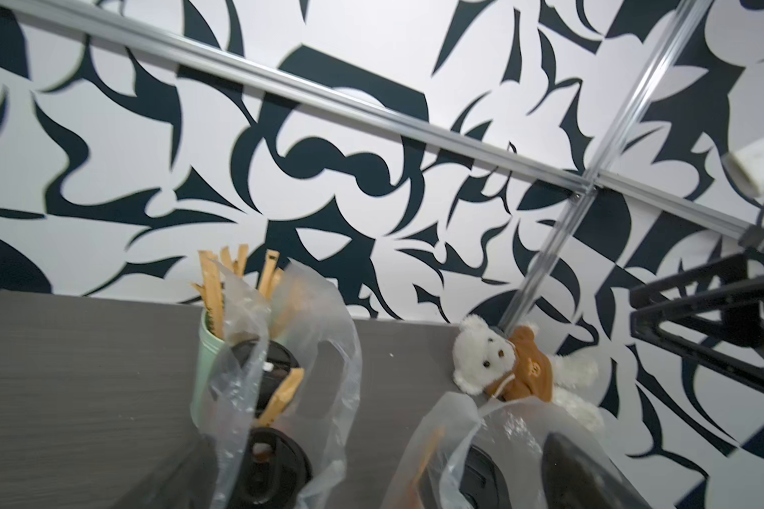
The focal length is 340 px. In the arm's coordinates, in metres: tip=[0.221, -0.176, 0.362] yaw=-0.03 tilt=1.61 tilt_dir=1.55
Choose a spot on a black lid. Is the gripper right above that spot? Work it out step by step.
Black lid: at (276, 469)
Where the gripper would land: below the picture
Gap right in the picture ~ -0.020 m
Gap up in the picture ~ 0.089 m
Picture right, in the arm's axes = (cos(yaw), sin(yaw)) = (cos(-0.03), sin(-0.03)) = (1.000, -0.030)
Picture up, in the arm's axes = (-sin(yaw), cos(yaw)) = (0.030, 1.000)
Move = gap right * picture right + gap up * picture up = -0.020 * (1.000, -0.030) + 0.089 * (0.030, 1.000) = (-0.017, 0.090) m
New position = tip + move = (0.221, -0.176) + (-0.017, 0.090) = (0.204, -0.086) m
Distance to move = sqrt((-0.017)**2 + 0.090**2) = 0.092 m
Lined up (within 0.02 m)? 0.092 >= 0.02, so no
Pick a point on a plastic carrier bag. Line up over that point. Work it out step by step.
Plastic carrier bag: at (279, 438)
Where the gripper would land: below the picture
Gap right in the picture ~ -0.022 m
Gap up in the picture ~ 0.111 m
Picture right, in the arm's axes = (cos(yaw), sin(yaw)) = (cos(-0.03), sin(-0.03)) = (1.000, -0.030)
Picture up, in the arm's axes = (-sin(yaw), cos(yaw)) = (0.030, 1.000)
Move = gap right * picture right + gap up * picture up = -0.022 * (1.000, -0.030) + 0.111 * (0.030, 1.000) = (-0.019, 0.112) m
New position = tip + move = (0.221, -0.176) + (-0.019, 0.112) = (0.202, -0.064) m
Distance to move = sqrt((-0.019)**2 + 0.112**2) = 0.114 m
Lined up before the move (within 0.02 m)? 0.114 >= 0.02, so no
